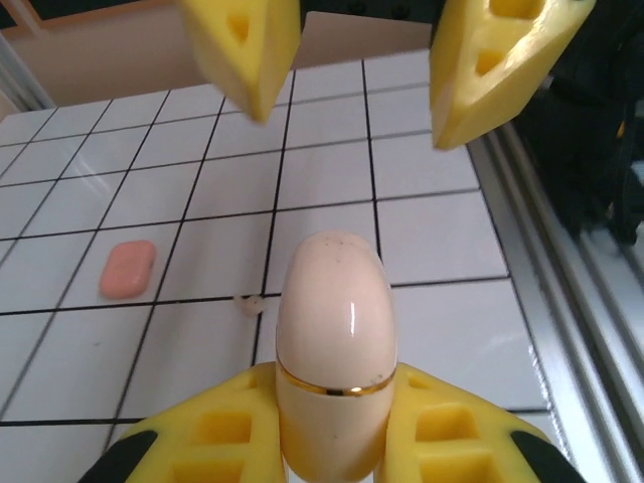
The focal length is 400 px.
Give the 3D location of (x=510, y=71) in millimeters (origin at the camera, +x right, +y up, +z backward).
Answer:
(39, 35, -81)

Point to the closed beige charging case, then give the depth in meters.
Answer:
(333, 352), 0.063 meters

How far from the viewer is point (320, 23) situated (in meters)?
0.599

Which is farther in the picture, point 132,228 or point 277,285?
point 132,228

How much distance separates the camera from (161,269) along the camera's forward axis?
0.377 metres

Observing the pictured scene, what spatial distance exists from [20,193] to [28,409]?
0.318 metres

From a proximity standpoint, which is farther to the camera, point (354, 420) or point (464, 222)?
point (464, 222)

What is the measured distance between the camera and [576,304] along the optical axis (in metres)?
0.287

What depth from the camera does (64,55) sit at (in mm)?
649

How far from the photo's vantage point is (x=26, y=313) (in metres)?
0.373

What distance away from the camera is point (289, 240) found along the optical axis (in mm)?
372

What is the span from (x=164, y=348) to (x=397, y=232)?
0.721 feet

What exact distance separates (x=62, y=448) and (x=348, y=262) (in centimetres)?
31.6

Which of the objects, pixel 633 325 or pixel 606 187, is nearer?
pixel 633 325

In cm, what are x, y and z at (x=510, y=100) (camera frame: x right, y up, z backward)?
(4.4, 3.4, -9.2)

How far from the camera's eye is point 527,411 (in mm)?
246

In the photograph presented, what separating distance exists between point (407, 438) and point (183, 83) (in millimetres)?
724

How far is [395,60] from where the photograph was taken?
0.554 metres

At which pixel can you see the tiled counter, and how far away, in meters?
(423, 171), 0.400 meters
